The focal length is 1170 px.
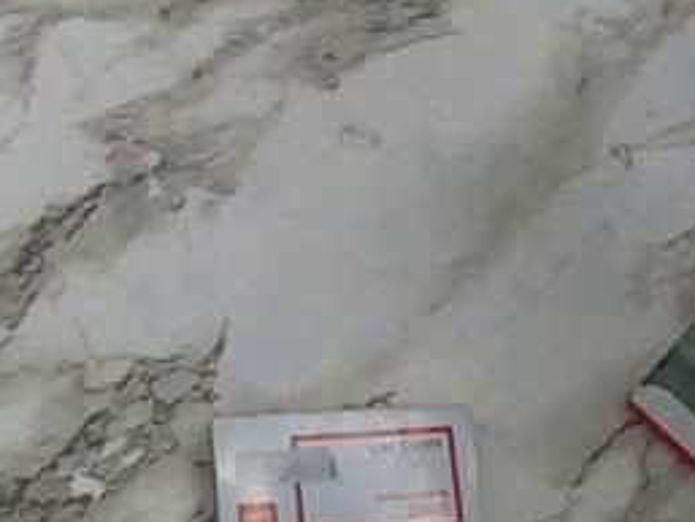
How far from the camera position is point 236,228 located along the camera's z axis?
0.330 metres

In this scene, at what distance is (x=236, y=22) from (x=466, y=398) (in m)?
0.130

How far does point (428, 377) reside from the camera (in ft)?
1.059

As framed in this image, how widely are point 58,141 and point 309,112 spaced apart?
0.073 meters

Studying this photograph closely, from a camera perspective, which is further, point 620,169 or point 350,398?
point 620,169

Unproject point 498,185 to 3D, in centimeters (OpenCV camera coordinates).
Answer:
(4.3, -2.1, 35.0)

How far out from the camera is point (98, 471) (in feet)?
0.970

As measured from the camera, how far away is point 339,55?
358mm

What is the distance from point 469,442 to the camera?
12.02 inches

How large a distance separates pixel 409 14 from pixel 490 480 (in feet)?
0.472

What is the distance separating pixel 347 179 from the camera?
0.342m

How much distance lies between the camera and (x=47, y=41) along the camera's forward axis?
34.2 centimetres

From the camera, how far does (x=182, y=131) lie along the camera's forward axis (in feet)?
1.111

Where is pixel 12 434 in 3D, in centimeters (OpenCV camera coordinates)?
(-8.7, 4.5, 29.6)

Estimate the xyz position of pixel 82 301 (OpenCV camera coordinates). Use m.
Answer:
(-0.072, 0.011, 0.313)

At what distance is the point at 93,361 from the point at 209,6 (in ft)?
0.378

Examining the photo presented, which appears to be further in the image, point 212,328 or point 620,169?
point 620,169

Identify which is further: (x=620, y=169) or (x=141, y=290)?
(x=620, y=169)

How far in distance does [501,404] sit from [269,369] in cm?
6.5

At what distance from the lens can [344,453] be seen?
0.981 feet

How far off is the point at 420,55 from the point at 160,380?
0.420 feet
